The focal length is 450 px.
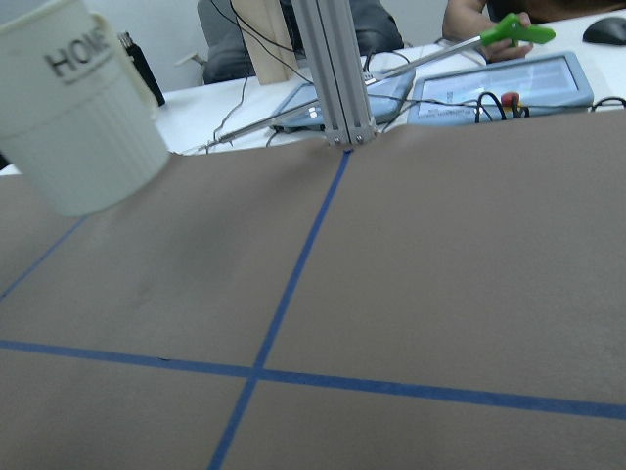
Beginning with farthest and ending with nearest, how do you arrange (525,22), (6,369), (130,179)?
(525,22) > (6,369) > (130,179)

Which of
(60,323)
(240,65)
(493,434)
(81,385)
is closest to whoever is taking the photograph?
(493,434)

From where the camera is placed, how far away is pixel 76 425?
0.379 m

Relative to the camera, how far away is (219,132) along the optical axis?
3.646 feet

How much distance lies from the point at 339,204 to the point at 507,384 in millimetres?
286

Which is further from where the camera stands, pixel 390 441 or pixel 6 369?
pixel 6 369

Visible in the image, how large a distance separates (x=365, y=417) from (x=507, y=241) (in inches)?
8.33

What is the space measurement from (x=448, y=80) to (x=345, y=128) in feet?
1.318

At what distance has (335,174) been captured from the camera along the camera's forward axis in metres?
0.595

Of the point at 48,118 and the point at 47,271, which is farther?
the point at 47,271

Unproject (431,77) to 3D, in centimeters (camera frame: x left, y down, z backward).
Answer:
(-24.6, -32.6, -94.8)

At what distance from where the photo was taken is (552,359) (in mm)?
314

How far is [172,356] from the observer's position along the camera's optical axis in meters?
0.413

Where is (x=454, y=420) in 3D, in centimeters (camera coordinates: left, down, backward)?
(-9.3, 12.4, -29.9)

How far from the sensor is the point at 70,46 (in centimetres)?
22.4

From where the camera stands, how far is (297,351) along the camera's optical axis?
0.380 m

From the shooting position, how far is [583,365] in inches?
12.00

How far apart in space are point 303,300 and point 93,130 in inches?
9.58

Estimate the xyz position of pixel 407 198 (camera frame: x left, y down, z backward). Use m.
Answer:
(-0.105, -0.040, -0.511)

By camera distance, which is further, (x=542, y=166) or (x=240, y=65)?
(x=240, y=65)

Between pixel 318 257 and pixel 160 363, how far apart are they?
182 mm

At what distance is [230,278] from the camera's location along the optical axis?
0.480m

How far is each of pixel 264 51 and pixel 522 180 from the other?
3.151 ft
